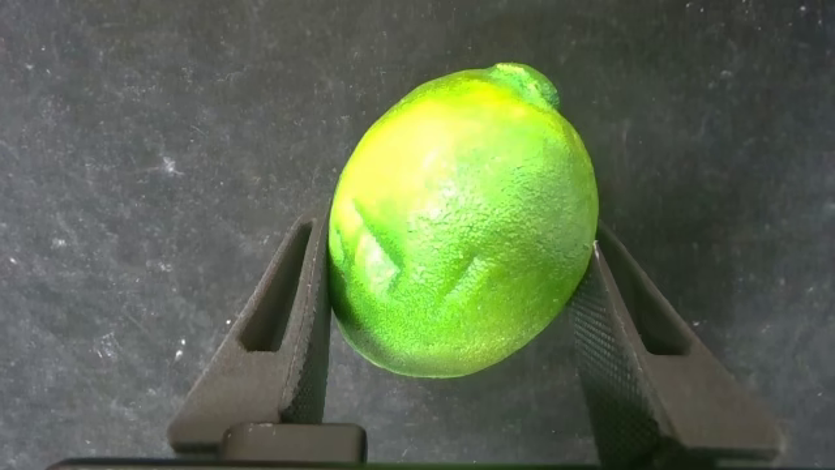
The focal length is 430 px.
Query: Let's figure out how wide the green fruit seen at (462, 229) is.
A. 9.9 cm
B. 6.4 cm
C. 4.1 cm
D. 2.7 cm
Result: B
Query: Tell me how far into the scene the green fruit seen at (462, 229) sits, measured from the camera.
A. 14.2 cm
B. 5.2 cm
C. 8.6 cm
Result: C
